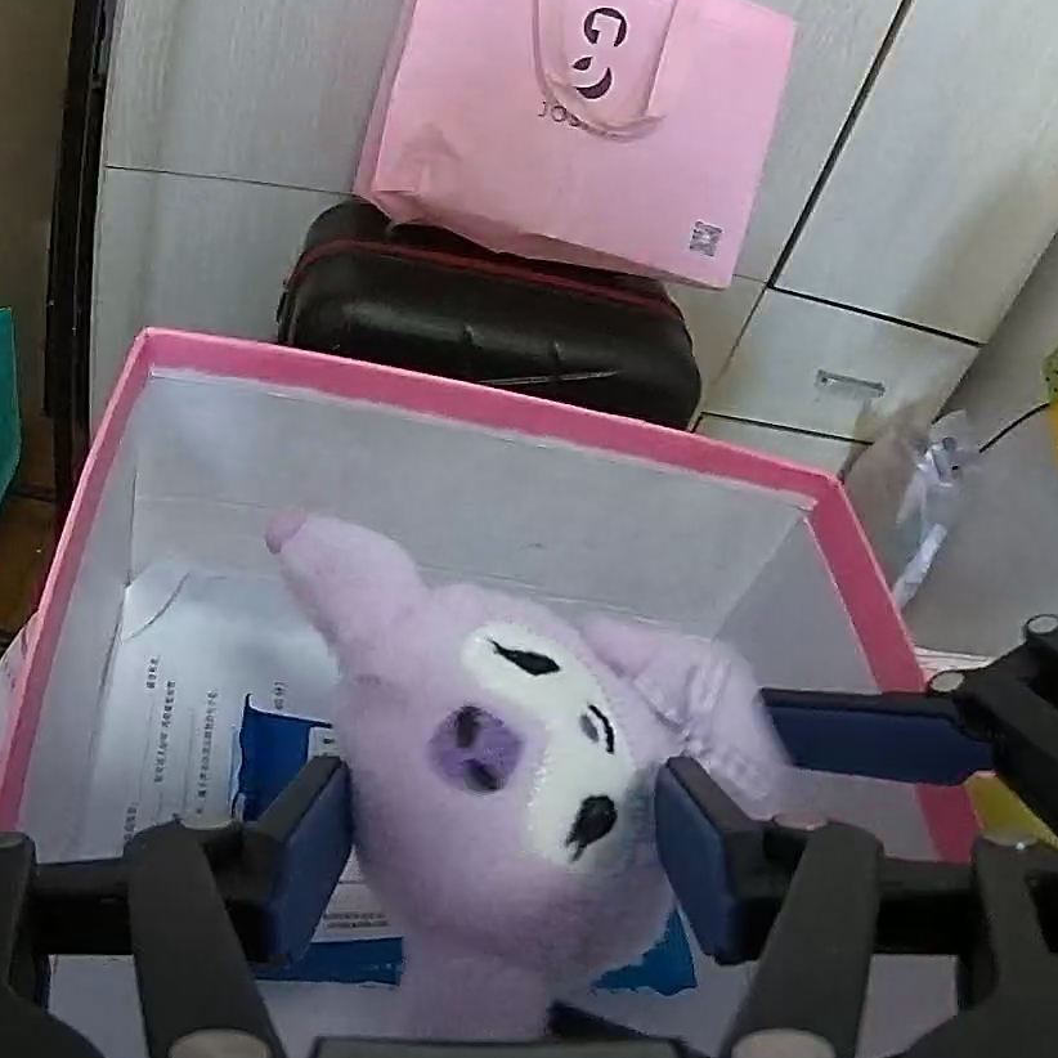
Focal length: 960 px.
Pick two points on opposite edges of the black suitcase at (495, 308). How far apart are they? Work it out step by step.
Real span ≈ 35.2 cm
Opposite edges: (294, 266), (691, 350)
Span in the image = sqrt((691 - 294)^2 + (350 - 266)^2) = 406 px
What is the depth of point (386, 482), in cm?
27.0
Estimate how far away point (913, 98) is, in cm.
85.1
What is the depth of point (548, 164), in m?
0.73
